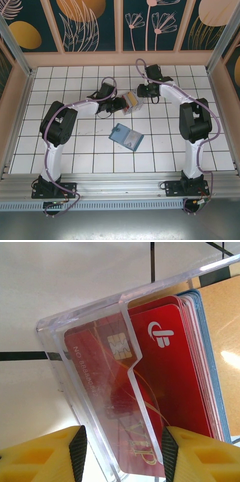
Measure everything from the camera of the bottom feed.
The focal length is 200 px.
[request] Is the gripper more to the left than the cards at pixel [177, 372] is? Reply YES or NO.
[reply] YES
